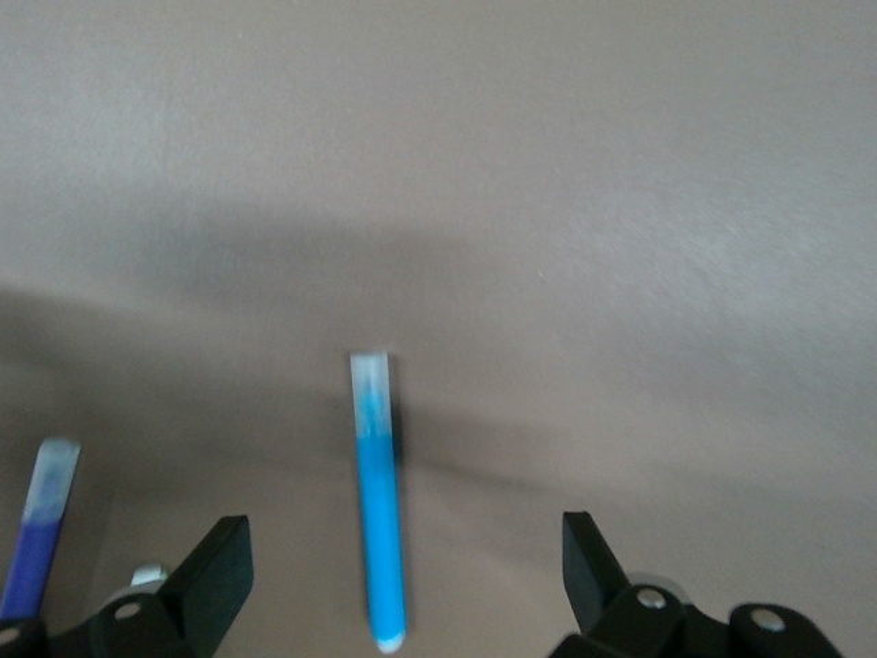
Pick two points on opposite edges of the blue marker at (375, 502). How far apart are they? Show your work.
Actual size ≈ 1.6 cm
Endpoints: (361, 504), (399, 501)
Apparent size = √((399 − 361)² + (504 − 501)²) = 38 px
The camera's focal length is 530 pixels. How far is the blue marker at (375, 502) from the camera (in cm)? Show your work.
Depth = focal length × actual size ÷ apparent size = 530 × 1.6 ÷ 38 = 22.3 cm
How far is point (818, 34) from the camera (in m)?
0.19
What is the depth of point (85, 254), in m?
0.23
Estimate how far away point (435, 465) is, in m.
0.23
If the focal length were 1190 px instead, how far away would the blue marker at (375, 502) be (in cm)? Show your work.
Depth = focal length × actual size ÷ apparent size = 1190 × 1.6 ÷ 38 = 50.1 cm
